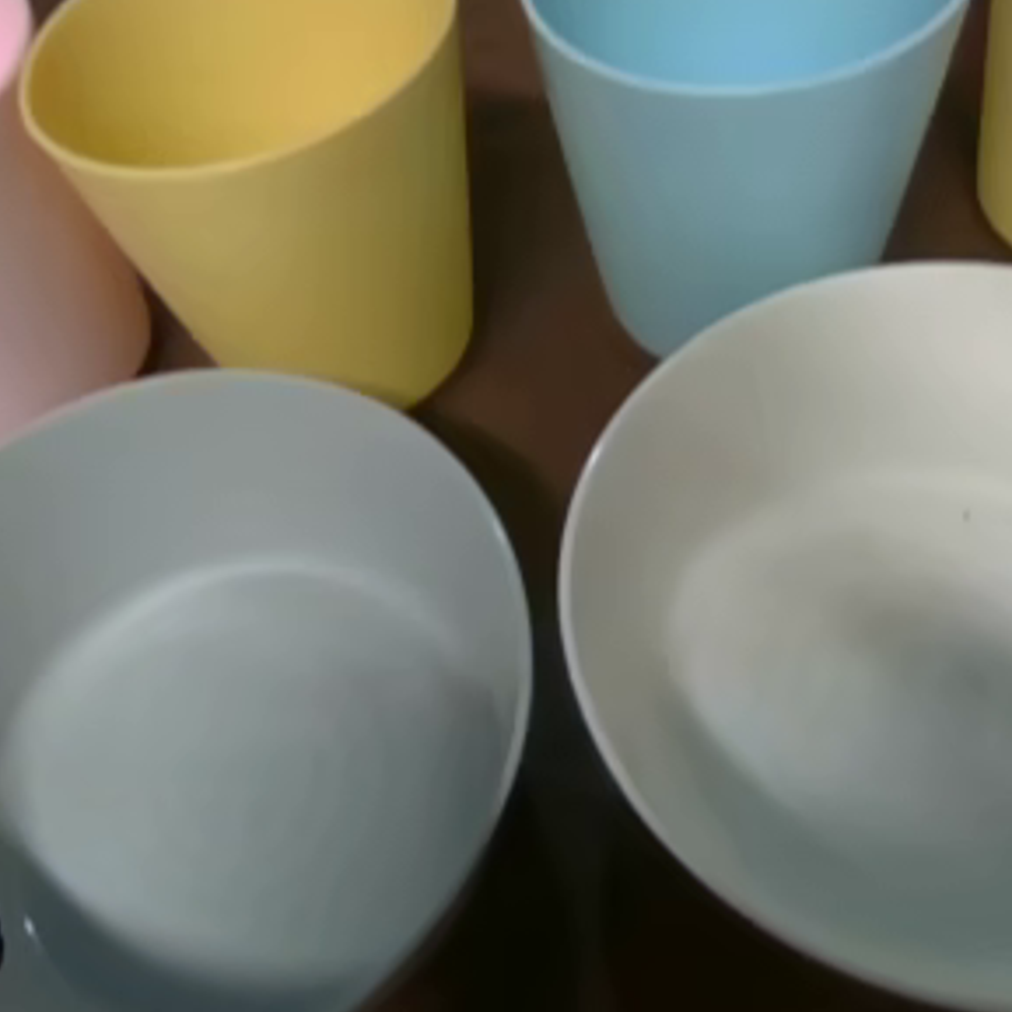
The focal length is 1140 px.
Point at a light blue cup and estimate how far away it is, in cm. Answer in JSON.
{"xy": [744, 12], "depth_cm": 23.8}
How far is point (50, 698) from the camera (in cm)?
22.3
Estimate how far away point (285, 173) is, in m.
0.183
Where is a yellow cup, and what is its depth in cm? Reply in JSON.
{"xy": [243, 113], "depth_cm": 24.4}
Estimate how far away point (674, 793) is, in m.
0.178
